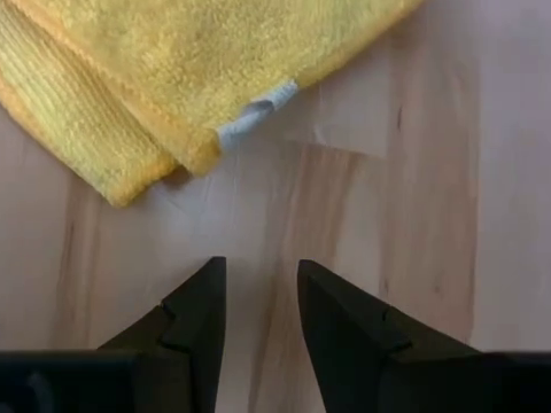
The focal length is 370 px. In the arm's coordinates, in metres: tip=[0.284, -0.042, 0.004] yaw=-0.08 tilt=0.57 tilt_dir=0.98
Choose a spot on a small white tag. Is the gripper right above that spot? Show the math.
Small white tag: pixel (254, 115)
Going straight down, the gripper lands at: (256, 274)
Offset right in the picture ~ -0.007 m
Offset up in the picture ~ 0.045 m
Picture right, in the arm's axes = (cos(yaw), sin(yaw)) = (cos(-0.08), sin(-0.08)) = (0.997, -0.080)
Picture up, in the arm's axes = (-sin(yaw), cos(yaw)) = (0.080, 0.997)
Move = offset right * picture right + offset up * picture up = -0.007 * (0.997, -0.080) + 0.045 * (0.080, 0.997) = (-0.003, 0.045) m
Target = tip + move = (0.284, -0.042) + (-0.003, 0.045) = (0.281, 0.003) m
Distance to move = sqrt((-0.003)**2 + 0.045**2) = 0.045 m
Lined up (within 0.02 m)? 0.045 >= 0.02, so no
